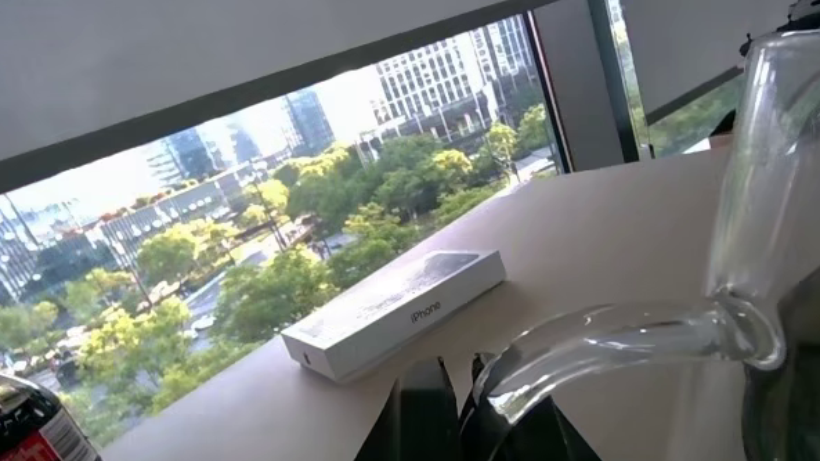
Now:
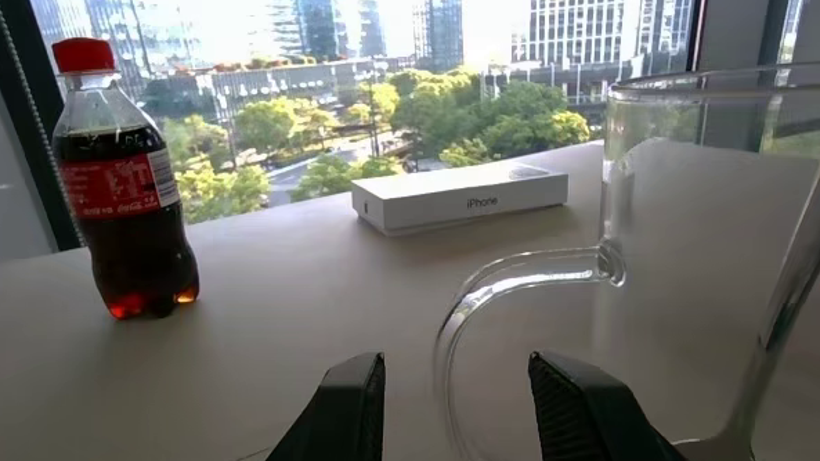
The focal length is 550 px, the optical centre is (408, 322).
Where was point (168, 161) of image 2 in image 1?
[69, 419]
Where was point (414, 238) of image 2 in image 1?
[371, 380]
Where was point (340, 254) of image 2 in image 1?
[299, 428]
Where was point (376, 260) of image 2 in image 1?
[342, 426]
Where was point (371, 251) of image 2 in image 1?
[331, 413]
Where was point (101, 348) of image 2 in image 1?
out of view
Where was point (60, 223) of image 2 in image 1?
out of view
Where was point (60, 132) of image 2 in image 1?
out of view
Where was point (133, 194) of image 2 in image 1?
out of view
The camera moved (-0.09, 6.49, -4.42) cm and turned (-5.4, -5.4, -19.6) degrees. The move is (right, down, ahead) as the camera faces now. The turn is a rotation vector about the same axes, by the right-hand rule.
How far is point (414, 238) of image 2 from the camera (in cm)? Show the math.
In image 1: (371, 380)
Lens distortion: small
Without the rotation = (371, 380) rotated by (5.4, 5.4, 19.6) degrees = (414, 322)
Parallax in y = 322 - 238 = 84 px
Pixels from centre = 322 - 322 = 0 px
Depth = (focal length × move down - pixels from centre × move ahead) / parallax = (550 × 6.49 - 0 × (-4.42)) / 84 = (3569.5 - 0) / 84 = 3569.5 / 84 = 42.5 cm
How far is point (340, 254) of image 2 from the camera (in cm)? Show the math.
In image 1: (299, 428)
Lens distortion: small
Without the rotation = (299, 428) rotated by (5.4, 5.4, 19.6) degrees = (332, 342)
Parallax in y = 342 - 254 = 88 px
Pixels from centre = 342 - 322 = 20 px
Depth = (focal length × move down - pixels from centre × move ahead) / parallax = (550 × 6.49 - 20 × (-4.42)) / 88 = (3569.5 - (-88.4)) / 88 = 3657.9 / 88 = 41.6 cm
